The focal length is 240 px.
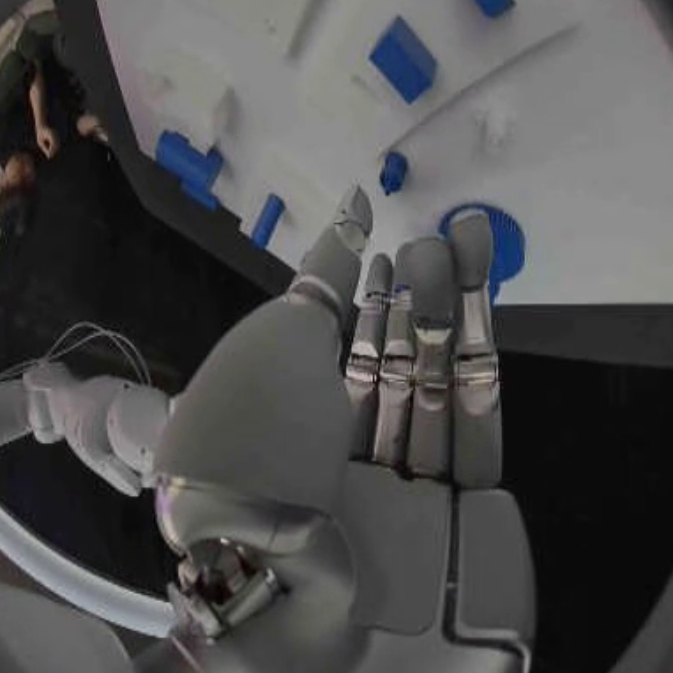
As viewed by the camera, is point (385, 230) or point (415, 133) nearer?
point (415, 133)

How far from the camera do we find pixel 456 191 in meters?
0.12

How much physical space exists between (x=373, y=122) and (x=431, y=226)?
72 mm

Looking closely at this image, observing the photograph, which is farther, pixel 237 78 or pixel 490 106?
pixel 237 78

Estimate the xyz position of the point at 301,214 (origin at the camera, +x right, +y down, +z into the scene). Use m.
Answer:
(-0.031, -0.088, 0.205)

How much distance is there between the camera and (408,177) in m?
0.12

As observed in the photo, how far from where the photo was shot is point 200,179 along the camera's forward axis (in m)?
0.17

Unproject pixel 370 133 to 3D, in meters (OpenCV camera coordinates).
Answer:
(0.019, -0.086, 0.109)

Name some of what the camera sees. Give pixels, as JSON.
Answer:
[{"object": "round blue gear", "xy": [500, 249]}]

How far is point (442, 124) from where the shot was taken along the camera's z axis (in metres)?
0.09

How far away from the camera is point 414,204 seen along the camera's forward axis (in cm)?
14.1

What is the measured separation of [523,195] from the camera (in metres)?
0.10

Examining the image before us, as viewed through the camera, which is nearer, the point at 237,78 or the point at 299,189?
the point at 237,78

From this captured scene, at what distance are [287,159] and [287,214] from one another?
2.48 inches

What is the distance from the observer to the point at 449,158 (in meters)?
0.10

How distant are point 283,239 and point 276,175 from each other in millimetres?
86

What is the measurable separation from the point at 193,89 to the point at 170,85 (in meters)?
0.02

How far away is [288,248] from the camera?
0.879 feet
